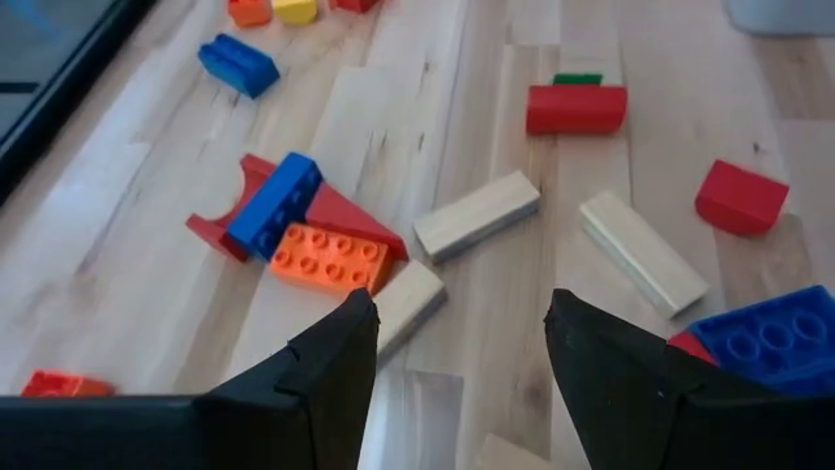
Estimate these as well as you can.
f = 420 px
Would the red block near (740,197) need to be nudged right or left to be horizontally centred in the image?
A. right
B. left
B
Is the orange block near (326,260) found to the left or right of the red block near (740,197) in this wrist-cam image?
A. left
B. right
A
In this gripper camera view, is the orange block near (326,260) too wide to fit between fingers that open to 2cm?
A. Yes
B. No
A
